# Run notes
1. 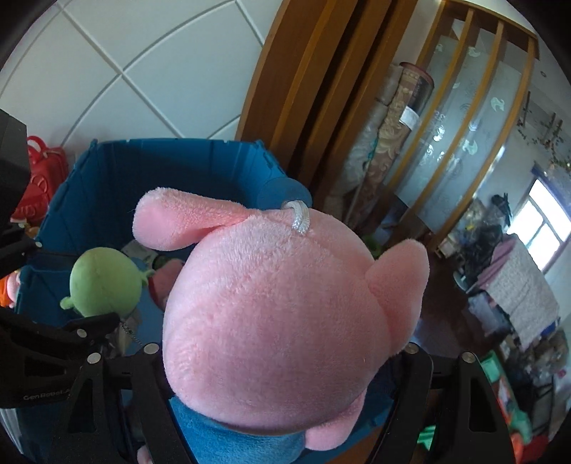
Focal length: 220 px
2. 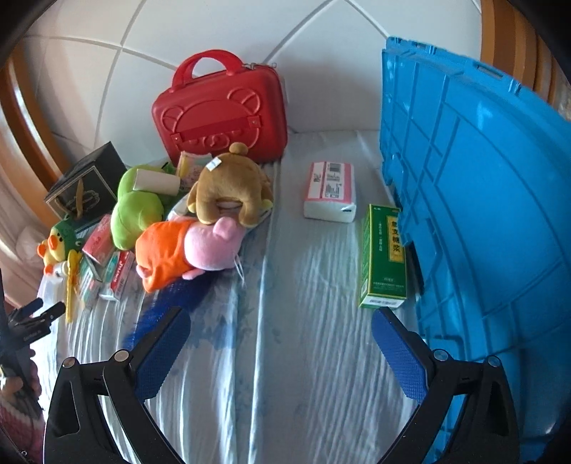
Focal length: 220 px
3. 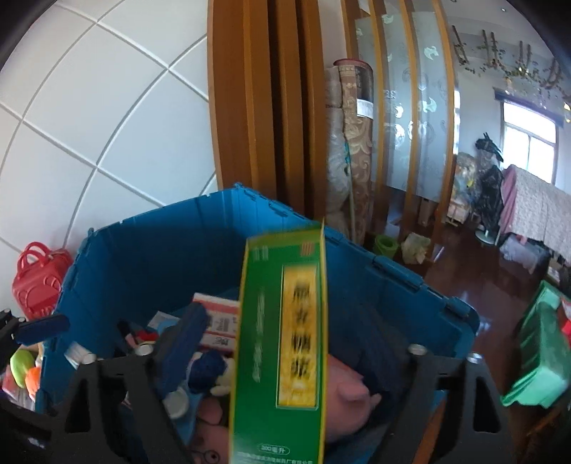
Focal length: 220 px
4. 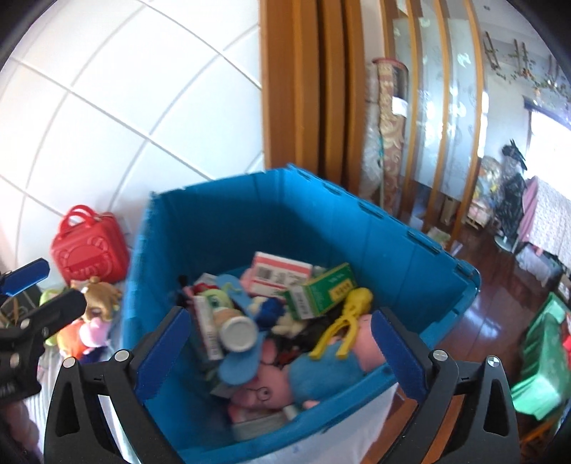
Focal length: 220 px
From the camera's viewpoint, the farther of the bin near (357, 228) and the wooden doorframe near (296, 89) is the wooden doorframe.
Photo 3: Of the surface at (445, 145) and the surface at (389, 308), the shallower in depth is the surface at (389, 308).
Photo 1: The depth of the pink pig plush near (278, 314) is 6.4cm.
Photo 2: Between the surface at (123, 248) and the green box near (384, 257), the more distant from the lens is the surface at (123, 248).
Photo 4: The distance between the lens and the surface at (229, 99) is 69.5cm.
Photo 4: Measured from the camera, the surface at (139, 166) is 64.7cm away.
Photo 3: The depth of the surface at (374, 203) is 126.1cm.
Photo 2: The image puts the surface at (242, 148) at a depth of 29.8cm.
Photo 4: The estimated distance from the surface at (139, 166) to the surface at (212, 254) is 44.0cm.
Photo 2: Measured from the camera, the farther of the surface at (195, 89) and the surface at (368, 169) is the surface at (368, 169).
